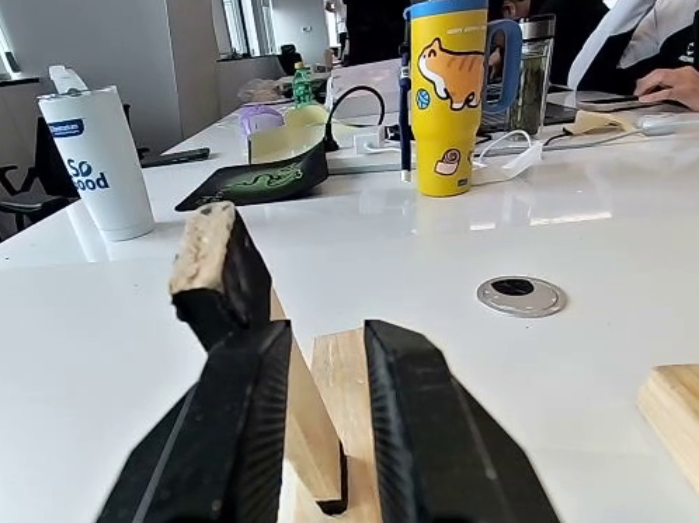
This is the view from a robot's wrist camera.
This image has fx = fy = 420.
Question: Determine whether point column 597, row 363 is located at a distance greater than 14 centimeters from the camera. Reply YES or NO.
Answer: YES

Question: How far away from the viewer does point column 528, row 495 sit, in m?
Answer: 0.053

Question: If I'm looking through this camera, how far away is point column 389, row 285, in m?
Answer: 0.353

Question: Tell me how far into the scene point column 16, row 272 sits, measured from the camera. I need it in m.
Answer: 0.457

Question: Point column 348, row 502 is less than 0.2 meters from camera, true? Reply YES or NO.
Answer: YES

